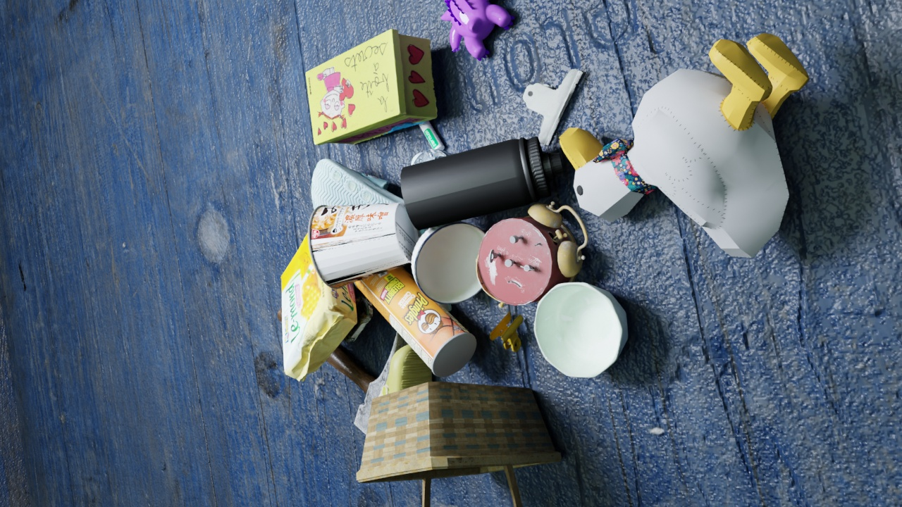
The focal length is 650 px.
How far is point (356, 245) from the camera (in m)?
0.86
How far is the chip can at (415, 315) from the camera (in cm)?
94.6
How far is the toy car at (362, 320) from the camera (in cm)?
102.4
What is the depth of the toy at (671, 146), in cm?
67.7
